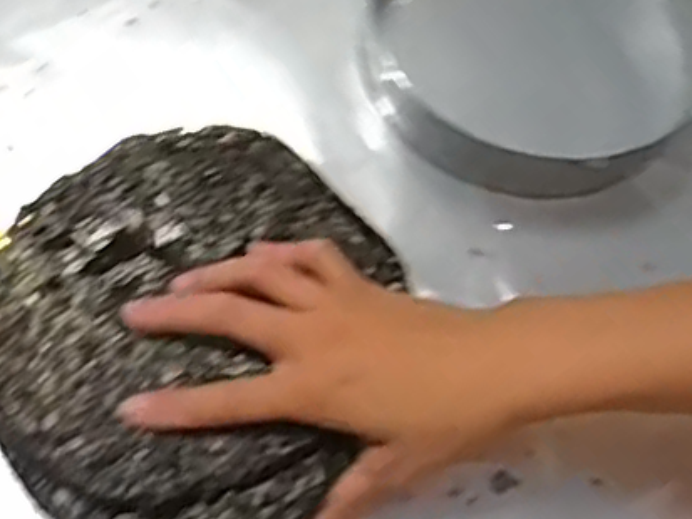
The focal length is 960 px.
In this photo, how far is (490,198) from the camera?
0.516m

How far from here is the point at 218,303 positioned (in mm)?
447

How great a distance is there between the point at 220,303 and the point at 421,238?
0.418ft

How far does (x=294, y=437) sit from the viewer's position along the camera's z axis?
44.0cm

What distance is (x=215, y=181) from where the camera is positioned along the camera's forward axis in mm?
490

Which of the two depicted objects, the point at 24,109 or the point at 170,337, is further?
the point at 24,109

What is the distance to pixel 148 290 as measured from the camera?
47.0 cm

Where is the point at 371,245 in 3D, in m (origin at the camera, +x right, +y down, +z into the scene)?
(0.012, -0.008, 0.494)

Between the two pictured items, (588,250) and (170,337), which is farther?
(588,250)

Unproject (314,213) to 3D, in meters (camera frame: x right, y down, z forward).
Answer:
(-0.017, -0.024, 0.495)

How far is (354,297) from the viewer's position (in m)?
0.449

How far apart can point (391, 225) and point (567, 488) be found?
5.99 inches

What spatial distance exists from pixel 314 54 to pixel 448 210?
0.147 metres

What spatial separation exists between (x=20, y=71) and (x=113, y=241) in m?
0.144

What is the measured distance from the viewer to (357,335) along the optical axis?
0.437 m

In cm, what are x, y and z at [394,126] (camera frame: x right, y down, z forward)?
(2.6, -7.5, 53.4)

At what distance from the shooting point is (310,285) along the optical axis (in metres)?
0.451

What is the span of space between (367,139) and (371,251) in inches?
3.21

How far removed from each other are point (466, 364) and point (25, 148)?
0.967 feet

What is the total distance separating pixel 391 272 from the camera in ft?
1.613
